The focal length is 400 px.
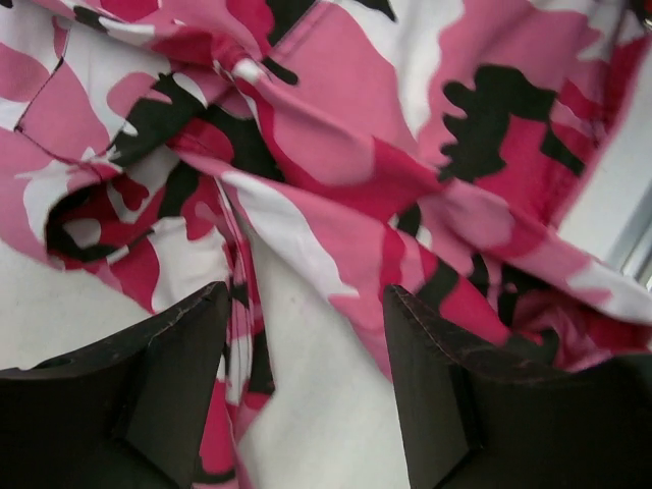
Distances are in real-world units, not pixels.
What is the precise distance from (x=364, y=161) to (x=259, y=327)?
0.450 feet

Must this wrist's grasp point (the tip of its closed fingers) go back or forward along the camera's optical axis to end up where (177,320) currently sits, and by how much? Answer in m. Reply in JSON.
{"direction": "back", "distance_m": 0.045}

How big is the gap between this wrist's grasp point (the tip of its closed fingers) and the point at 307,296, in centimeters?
13.8

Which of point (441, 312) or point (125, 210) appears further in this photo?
point (125, 210)

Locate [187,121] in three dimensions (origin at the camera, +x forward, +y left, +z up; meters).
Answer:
(0.223, 0.073, 0.071)

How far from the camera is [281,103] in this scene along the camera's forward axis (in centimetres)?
20.5

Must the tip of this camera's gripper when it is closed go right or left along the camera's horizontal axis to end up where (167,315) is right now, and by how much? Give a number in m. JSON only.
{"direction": "left", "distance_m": 0.036}

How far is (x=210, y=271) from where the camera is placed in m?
0.275

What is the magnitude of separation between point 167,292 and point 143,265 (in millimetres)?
27

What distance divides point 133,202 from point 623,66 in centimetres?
33.1

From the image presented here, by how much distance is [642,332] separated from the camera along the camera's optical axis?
8.35 inches

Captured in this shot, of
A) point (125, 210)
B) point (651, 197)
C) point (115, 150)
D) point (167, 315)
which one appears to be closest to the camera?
point (167, 315)

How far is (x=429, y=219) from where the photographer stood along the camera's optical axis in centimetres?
23.8

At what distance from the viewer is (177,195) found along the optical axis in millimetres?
265

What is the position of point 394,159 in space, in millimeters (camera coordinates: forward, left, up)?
(198, -38, 44)

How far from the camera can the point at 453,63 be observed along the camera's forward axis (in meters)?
0.261

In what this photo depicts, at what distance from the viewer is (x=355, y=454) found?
0.302 m

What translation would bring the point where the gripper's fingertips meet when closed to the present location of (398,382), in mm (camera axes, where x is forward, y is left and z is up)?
(-30, -29, -23)

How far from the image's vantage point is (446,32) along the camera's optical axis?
0.837 ft

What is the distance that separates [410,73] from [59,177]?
210mm

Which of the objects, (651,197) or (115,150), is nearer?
(115,150)

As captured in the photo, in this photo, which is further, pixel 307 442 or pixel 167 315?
pixel 307 442

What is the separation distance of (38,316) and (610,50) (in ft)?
1.382

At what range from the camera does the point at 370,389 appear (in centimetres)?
29.9

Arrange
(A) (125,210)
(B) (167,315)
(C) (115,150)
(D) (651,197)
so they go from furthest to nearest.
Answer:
(D) (651,197) > (A) (125,210) > (C) (115,150) > (B) (167,315)

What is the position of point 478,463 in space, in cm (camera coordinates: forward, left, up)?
(6.6, -2.7, -3.6)

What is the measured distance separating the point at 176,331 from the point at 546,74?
0.283 meters
